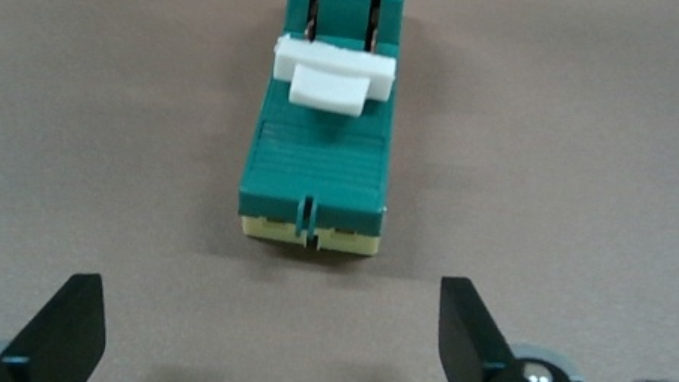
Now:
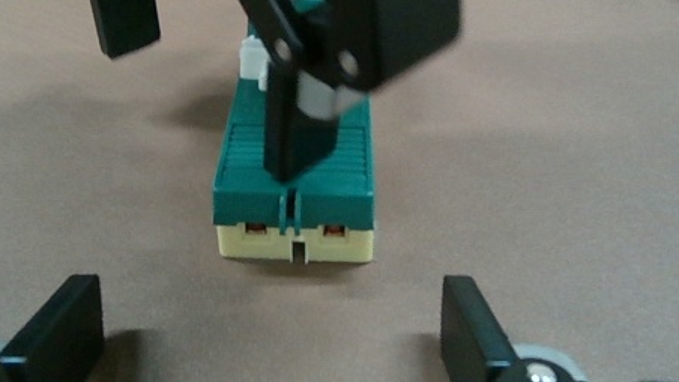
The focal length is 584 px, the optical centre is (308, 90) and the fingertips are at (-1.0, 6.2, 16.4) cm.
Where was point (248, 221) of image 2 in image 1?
[269, 217]
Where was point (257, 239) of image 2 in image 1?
[276, 228]
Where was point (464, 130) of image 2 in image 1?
[483, 124]
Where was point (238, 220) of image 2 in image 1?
[260, 214]
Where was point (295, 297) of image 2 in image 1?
[305, 282]
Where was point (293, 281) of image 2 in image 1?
[306, 267]
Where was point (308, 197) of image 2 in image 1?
[324, 206]
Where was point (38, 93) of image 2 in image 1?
[84, 41]
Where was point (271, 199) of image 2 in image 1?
[290, 203]
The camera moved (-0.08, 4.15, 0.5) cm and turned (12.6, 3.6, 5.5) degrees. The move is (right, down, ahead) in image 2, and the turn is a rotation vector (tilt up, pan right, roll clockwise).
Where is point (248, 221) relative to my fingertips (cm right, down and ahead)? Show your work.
Match in image 1: (269, 217)
Lens distortion: small
Corrected for the turn = (269, 217) rotated by (-12.6, -3.6, -5.5) degrees = (247, 367)
Parallax in y = 367 - 221 = 146 px
Pixels from centre = 367 - 90 = 277 px
Depth = (focal length * move down - pixels from centre * move ahead) / parallax = (584 * 4.15 - 277 * 0.5) / 146 = (2423.6 - 138.5) / 146 = 2285.1 / 146 = 15.7 cm
Right of the camera = (x - centre x) * depth / focal length = (248 - 308) * 15.7 / 584 = -1.6 cm
Down from the camera = (y - centre y) * depth / focal length = (221 - 90) * 15.7 / 584 = 3.5 cm
From the fingertips = (right, down, depth) - fingertips = (-1.6, 3.5, 15.7) - (-1.0, 6.2, 16.4) = (-0.6, -2.7, -0.7) cm
Between the fingers? no
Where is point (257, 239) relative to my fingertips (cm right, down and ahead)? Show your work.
Match in image 1: (276, 228)
Lens distortion: small
Corrected for the turn = (276, 228) rotated by (-12.6, -3.6, -5.5) degrees = (256, 379)
Parallax in y = 379 - 239 = 140 px
Pixels from centre = 379 - 90 = 289 px
Depth = (focal length * move down - pixels from centre * move ahead) / parallax = (584 * 4.15 - 289 * 0.5) / 140 = (2423.6 - 144.5) / 140 = 2279.1 / 140 = 16.3 cm
Right of the camera = (x - centre x) * depth / focal length = (257 - 308) * 16.3 / 584 = -1.4 cm
Down from the camera = (y - centre y) * depth / focal length = (239 - 90) * 16.3 / 584 = 4.2 cm
From the fingertips = (right, down, depth) - fingertips = (-1.4, 4.2, 16.3) - (-1.0, 6.2, 16.4) = (-0.4, -2.0, -0.1) cm
Between the fingers? no
